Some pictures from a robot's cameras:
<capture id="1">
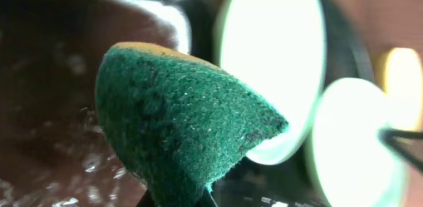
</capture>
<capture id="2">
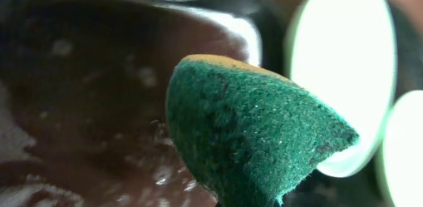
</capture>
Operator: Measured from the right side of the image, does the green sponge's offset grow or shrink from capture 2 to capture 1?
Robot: grow
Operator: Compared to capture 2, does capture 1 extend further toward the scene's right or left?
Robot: right
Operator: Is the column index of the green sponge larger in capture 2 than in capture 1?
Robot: yes
